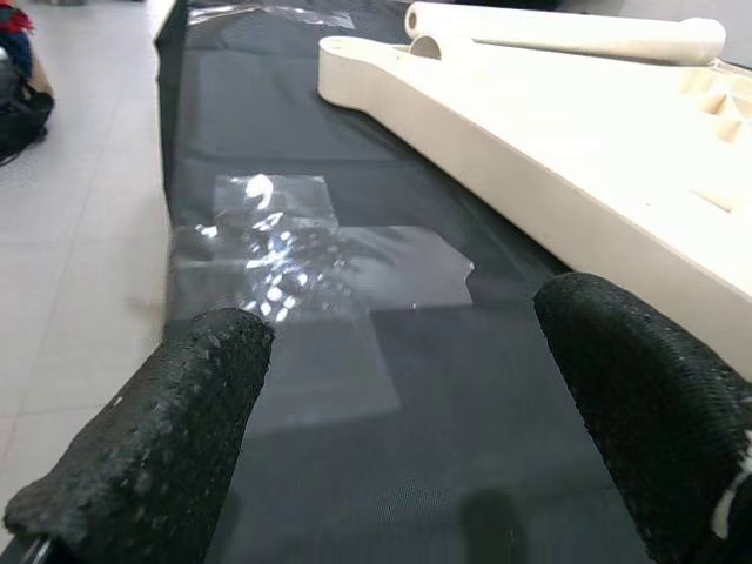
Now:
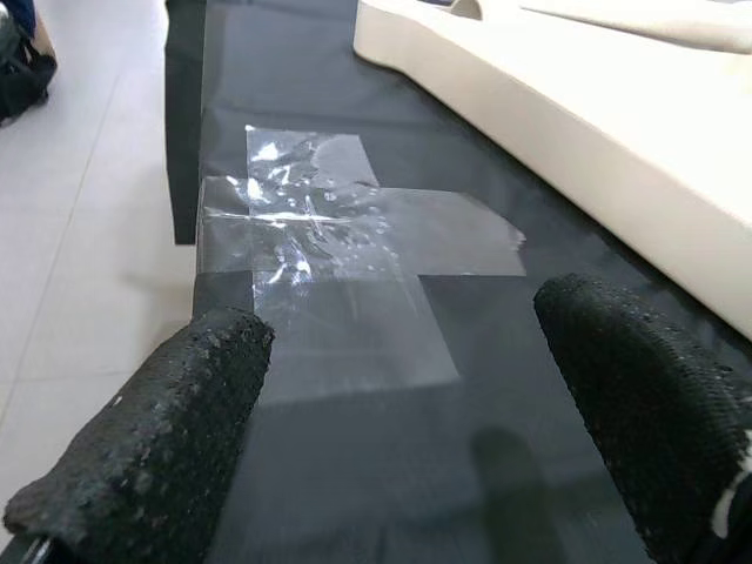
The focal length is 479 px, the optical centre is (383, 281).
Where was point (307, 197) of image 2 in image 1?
[269, 241]
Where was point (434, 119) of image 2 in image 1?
[396, 155]
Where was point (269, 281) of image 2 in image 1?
hidden
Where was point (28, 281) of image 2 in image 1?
[30, 315]
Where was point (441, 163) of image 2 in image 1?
[399, 200]
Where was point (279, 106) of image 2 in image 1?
[248, 152]
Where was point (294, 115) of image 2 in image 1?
[262, 161]
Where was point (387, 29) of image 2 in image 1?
[350, 72]
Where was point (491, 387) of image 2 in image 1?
[429, 415]
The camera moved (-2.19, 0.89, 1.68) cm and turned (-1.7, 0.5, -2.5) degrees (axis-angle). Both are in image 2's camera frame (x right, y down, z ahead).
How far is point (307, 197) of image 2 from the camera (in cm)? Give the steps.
In image 1: (269, 241)
Lens distortion: small
With the camera's turn undone = (269, 241) rotated by (1.7, -0.5, 2.5) degrees = (266, 221)
Parallax in x = 266 - 307 = -41 px
Pixels from centre = 266 - 383 = -117 px
Depth = (focal length * move right - pixels from centre * move ahead) / parallax = (479 * (-2.19) - (-117) * 1.68) / (-41) = (-1049.01 - (-196.56)) / (-41) = -852.45 / (-41) = 20.8 cm
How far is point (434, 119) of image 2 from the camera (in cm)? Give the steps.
In image 1: (396, 155)
Lens distortion: small
With the camera's turn undone = (396, 155) rotated by (1.7, -0.5, 2.5) degrees = (398, 140)
Parallax in x = 398 - 434 = -36 px
Pixels from centre = 398 - 383 = 15 px
Depth = (focal length * move right - pixels from centre * move ahead) / parallax = (479 * (-2.19) - 15 * 1.68) / (-36) = (-1049.01 - 25.2) / (-36) = -1074.21 / (-36) = 29.8 cm
